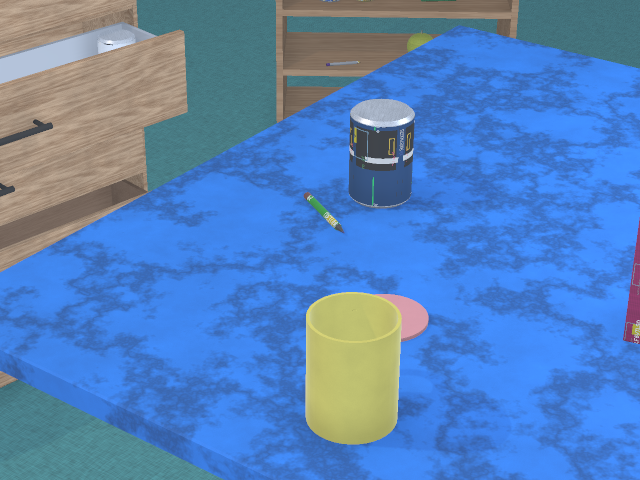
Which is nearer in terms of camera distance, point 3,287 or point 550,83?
point 3,287

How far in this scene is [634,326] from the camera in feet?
4.366

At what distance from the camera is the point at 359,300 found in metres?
1.216

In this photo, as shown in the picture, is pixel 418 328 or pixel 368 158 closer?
pixel 418 328

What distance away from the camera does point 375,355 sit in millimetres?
1154

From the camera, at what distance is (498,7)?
340.3 centimetres

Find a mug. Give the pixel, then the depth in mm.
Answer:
(352, 369), 1156 mm

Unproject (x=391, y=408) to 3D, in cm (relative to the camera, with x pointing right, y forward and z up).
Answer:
(6.3, 119.8, -14.8)

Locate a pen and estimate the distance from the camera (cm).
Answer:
[323,212], 156.0 cm

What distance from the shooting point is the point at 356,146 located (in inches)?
61.40

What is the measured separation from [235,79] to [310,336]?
9.009 feet

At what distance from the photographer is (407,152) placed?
5.124 feet

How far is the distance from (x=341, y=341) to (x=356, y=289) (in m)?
0.283

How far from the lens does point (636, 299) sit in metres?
1.317

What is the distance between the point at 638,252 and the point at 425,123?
0.557m

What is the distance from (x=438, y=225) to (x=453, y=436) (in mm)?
394

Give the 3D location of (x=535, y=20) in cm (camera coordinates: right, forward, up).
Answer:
(67.9, 429.8, 69.2)

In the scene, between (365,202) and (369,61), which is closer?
(365,202)

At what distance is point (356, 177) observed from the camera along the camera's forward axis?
1577 mm
